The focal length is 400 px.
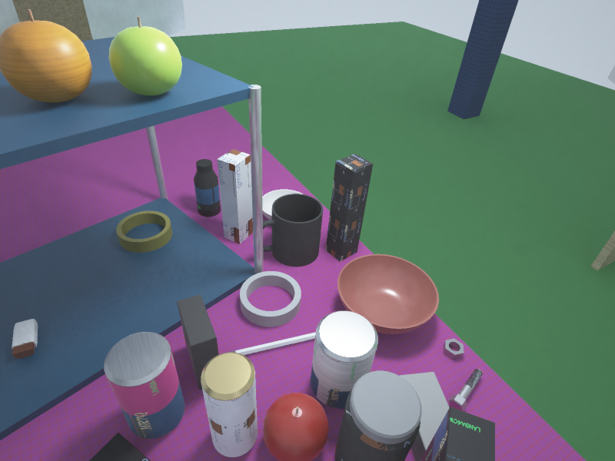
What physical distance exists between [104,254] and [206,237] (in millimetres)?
174

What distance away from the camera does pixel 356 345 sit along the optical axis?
458 mm

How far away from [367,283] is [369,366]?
21.5 cm

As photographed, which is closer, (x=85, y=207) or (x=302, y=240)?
(x=302, y=240)

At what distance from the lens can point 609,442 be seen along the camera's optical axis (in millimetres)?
1169

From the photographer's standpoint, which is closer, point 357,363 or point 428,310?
point 357,363

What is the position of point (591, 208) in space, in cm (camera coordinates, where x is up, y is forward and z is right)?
(11.8, 216.2, 153.6)

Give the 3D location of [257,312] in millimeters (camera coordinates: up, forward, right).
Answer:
(-122, 597, -75)

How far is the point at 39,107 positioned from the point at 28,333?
1.035ft

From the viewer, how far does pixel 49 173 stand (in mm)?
906

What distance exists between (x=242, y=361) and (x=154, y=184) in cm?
61.1

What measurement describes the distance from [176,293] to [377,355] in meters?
0.323

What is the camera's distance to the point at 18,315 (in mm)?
582

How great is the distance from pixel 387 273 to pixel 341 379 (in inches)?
9.94

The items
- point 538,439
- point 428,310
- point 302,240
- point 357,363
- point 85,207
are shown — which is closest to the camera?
point 357,363

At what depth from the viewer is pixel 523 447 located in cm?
48.8

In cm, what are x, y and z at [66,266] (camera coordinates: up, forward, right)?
(-5.9, 66.4, -40.0)

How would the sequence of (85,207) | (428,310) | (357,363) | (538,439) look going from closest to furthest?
(357,363) < (538,439) < (428,310) < (85,207)

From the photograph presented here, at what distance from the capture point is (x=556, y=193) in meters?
2.268

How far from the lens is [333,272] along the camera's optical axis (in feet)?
2.322

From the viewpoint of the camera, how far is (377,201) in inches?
82.35

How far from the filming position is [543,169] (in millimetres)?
2485
